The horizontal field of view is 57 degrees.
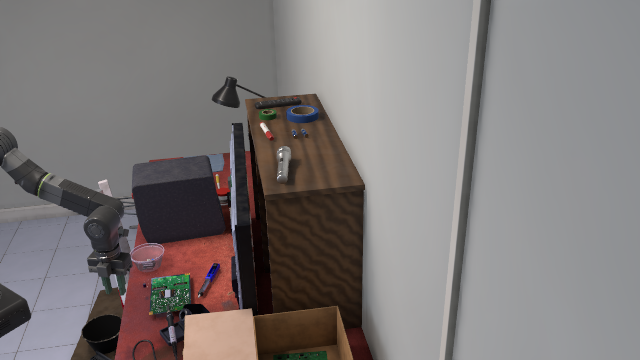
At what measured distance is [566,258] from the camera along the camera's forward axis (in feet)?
2.225

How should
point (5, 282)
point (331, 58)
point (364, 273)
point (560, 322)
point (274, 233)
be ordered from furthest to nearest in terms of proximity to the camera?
1. point (5, 282)
2. point (331, 58)
3. point (364, 273)
4. point (274, 233)
5. point (560, 322)

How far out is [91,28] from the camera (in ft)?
11.575

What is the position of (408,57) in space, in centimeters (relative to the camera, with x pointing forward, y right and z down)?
(116.6, 17.4, -24.0)

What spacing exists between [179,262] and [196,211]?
0.210 meters

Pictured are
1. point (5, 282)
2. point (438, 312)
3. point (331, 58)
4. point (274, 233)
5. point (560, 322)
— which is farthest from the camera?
point (5, 282)

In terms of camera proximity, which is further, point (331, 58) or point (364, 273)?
point (331, 58)

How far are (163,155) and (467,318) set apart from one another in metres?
3.265

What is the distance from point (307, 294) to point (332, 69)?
733mm

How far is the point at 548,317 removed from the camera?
2.401ft

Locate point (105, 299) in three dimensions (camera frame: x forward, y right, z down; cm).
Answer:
(320.6, -115.8, 64.5)

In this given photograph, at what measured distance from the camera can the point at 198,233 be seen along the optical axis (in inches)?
92.64

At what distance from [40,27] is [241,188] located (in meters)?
2.361

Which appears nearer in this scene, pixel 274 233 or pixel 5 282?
pixel 274 233

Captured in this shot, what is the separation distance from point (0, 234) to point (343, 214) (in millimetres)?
3043

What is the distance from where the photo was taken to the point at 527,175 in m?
0.748

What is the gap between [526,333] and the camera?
2.603 ft

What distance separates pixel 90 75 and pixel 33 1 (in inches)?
20.04

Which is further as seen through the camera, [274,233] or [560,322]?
[274,233]

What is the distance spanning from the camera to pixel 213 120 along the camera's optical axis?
12.866ft

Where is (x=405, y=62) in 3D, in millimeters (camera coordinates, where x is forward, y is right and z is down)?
(1188, 171, -235)

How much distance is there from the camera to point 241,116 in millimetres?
3944

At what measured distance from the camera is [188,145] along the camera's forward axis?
396.9cm
